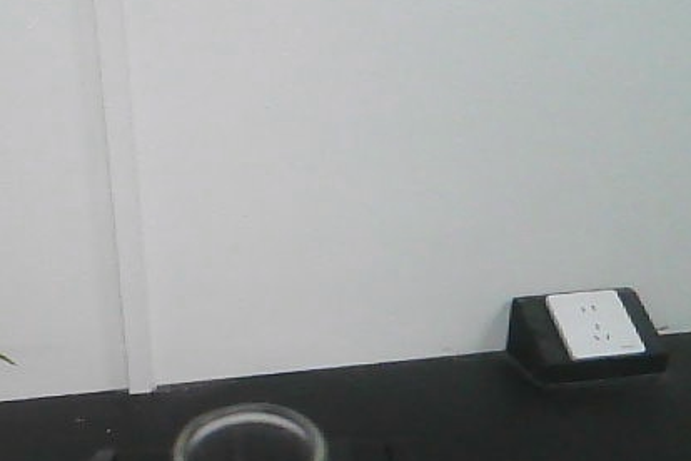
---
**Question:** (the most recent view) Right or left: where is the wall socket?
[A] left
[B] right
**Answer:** [B] right

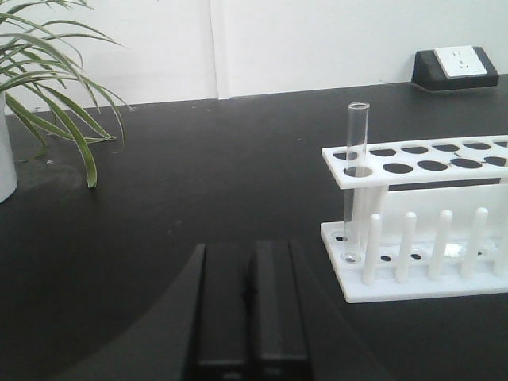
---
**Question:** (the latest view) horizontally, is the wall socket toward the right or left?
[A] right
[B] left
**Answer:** [A] right

